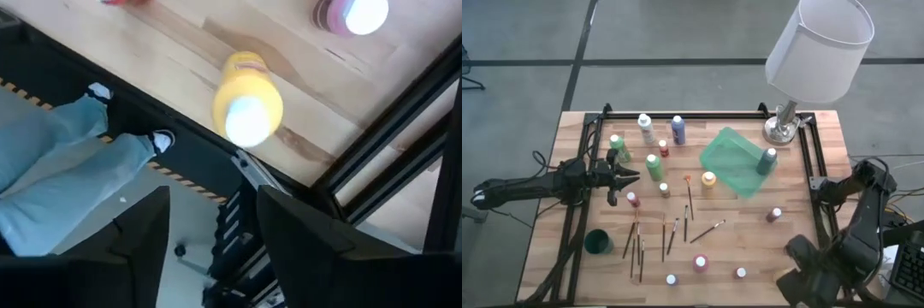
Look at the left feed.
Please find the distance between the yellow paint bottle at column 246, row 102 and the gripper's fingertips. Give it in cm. 8.4 cm
